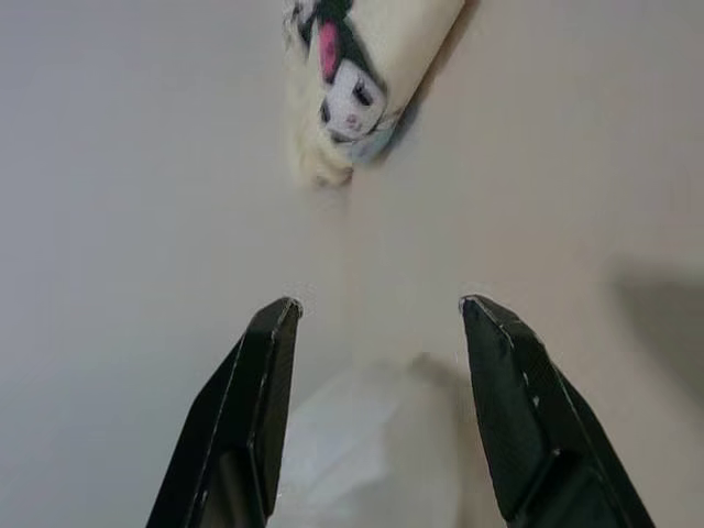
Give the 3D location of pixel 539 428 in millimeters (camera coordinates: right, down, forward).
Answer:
(29, 26, 70)

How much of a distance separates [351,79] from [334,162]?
0.874 ft

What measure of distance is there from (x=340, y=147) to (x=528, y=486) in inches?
16.87

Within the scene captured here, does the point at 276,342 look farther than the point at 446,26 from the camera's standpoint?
No

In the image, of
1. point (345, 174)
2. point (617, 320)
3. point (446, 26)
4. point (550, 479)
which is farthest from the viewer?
point (345, 174)

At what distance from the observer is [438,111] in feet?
1.17

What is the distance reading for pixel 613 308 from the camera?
0.570 ft

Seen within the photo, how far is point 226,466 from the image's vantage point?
67 mm

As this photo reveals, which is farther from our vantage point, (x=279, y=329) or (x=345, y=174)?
(x=345, y=174)

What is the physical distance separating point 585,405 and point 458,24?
311 millimetres

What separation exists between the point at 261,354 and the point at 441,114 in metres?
0.31

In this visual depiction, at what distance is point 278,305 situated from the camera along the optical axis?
0.340 feet

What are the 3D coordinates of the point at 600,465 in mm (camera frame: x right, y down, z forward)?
(36, 30, 65)

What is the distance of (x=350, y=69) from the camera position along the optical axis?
0.37 m

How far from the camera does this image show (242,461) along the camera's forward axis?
0.227 ft

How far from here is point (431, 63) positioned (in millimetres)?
363

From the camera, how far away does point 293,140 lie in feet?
2.57

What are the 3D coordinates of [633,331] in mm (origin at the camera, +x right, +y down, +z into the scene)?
(102, 26, 164)

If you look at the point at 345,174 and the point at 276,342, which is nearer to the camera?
the point at 276,342

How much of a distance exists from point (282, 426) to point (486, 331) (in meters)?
0.05

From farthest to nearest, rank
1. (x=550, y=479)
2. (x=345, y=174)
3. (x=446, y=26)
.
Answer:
(x=345, y=174) → (x=446, y=26) → (x=550, y=479)

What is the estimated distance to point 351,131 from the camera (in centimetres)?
42.2
